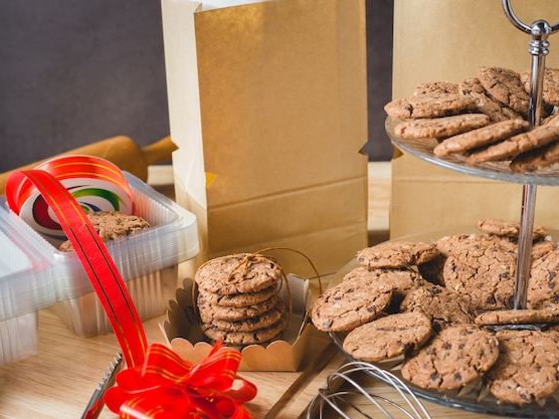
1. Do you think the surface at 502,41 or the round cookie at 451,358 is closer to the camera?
Should be the round cookie at 451,358.
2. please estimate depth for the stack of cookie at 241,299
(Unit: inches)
It's 36.8 inches away.
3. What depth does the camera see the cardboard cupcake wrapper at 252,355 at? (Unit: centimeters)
94.8 centimeters or so.
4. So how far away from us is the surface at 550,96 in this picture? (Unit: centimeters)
It's about 92.0 centimeters away.
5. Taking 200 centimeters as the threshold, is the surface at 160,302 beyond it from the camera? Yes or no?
No.
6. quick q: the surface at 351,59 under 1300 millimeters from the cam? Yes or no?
Yes.
